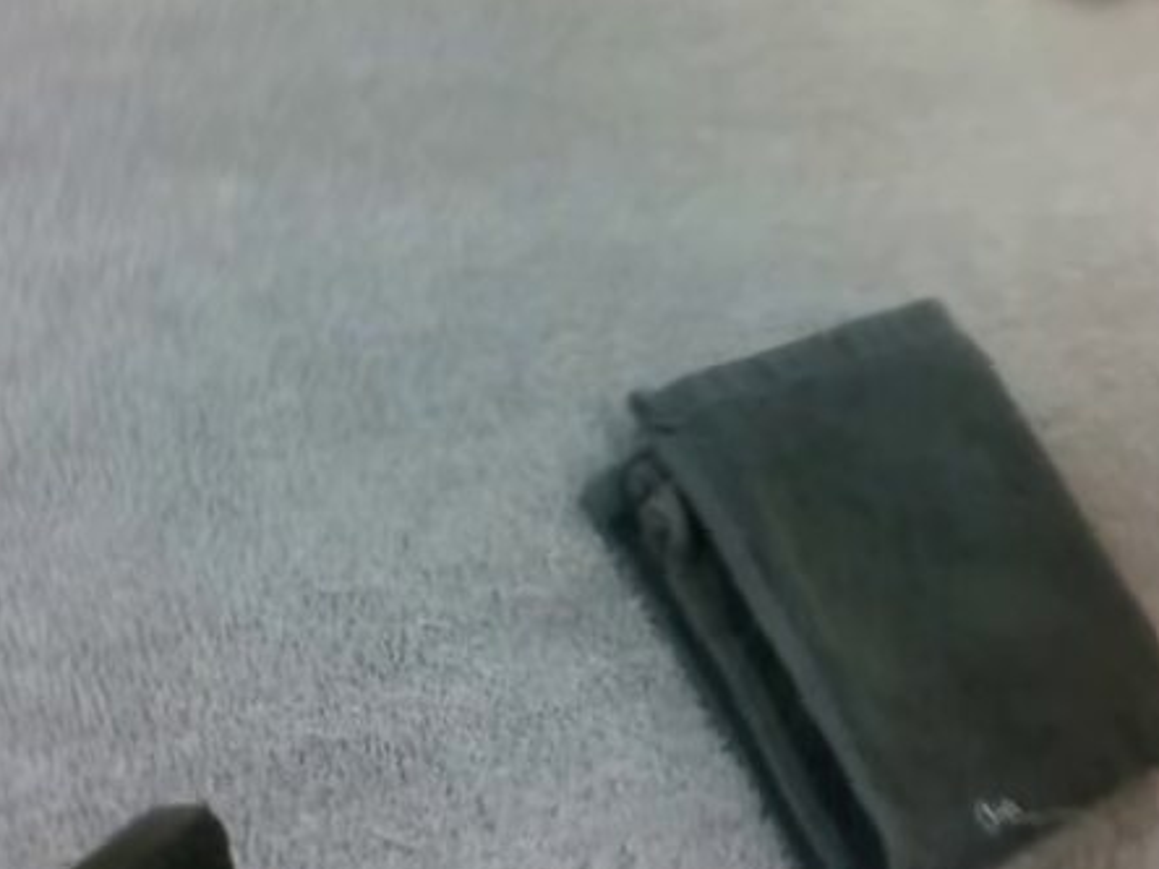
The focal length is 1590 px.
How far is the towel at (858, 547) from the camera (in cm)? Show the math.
Physical span ≈ 14.6 cm
Edge pixels: (750, 358), (1027, 840)
Span in the image = √((1027 - 750)² + (840 - 358)²) = 556 px
Distance = focal length × physical span / span in the image = 1590 × 14.6 / 556 = 41.8 cm
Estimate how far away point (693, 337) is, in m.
0.477
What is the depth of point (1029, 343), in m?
0.548
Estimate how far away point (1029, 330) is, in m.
0.551
